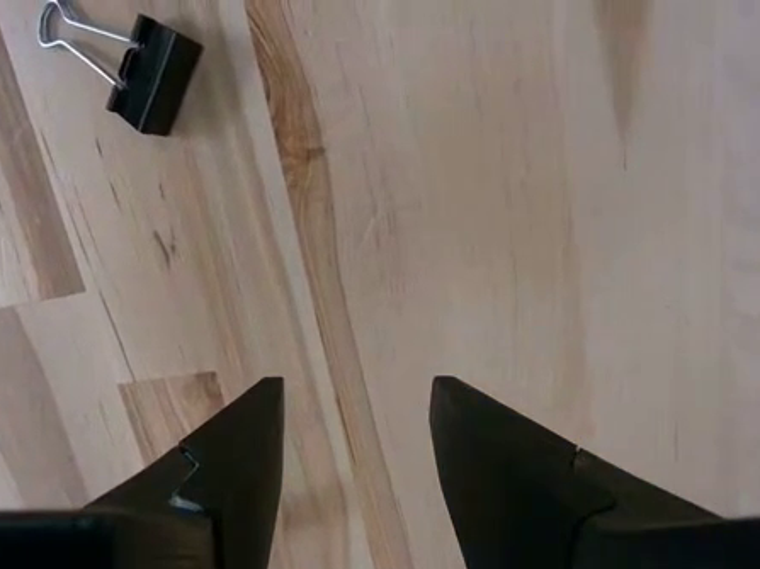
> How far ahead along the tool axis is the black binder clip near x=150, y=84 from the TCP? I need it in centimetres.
9 cm
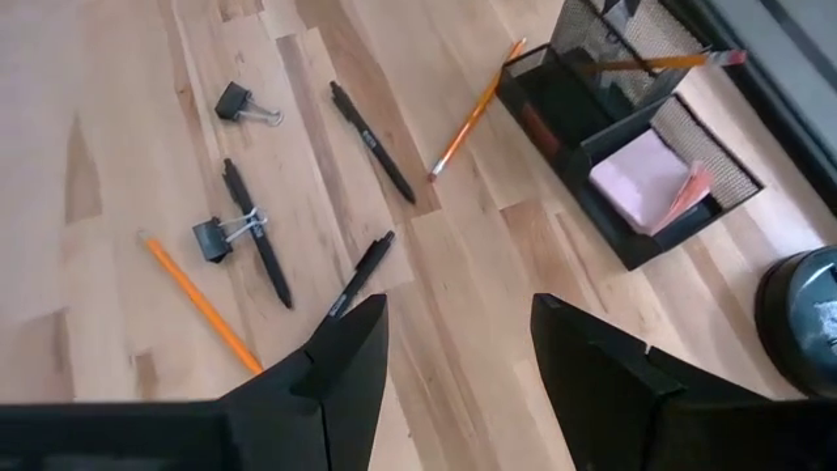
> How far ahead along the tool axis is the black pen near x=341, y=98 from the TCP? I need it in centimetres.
31 cm
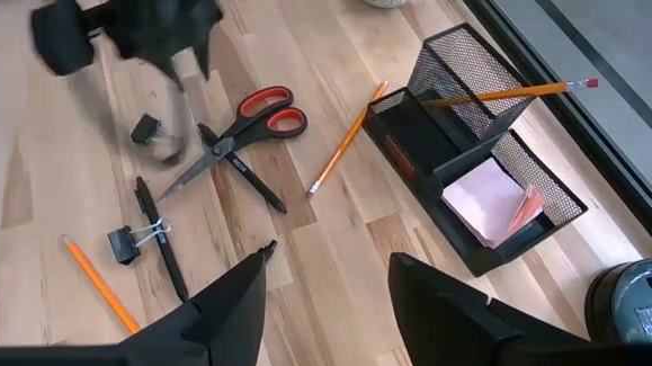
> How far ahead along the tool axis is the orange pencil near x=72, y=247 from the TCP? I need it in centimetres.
21 cm
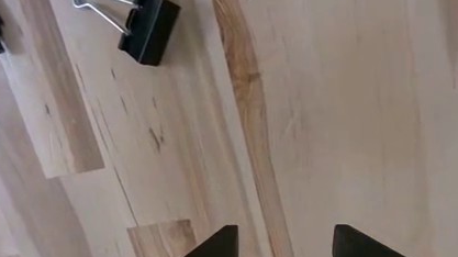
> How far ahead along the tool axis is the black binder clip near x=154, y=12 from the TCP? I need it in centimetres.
9 cm
